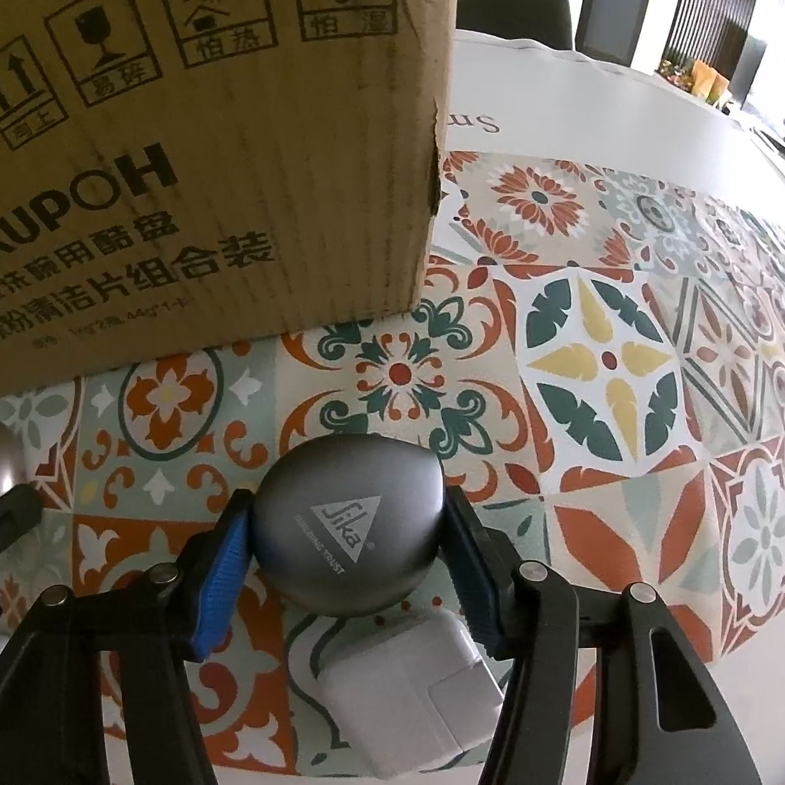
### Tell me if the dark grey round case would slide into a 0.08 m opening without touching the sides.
Yes.

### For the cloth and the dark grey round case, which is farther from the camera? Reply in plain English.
The cloth, I'd say.

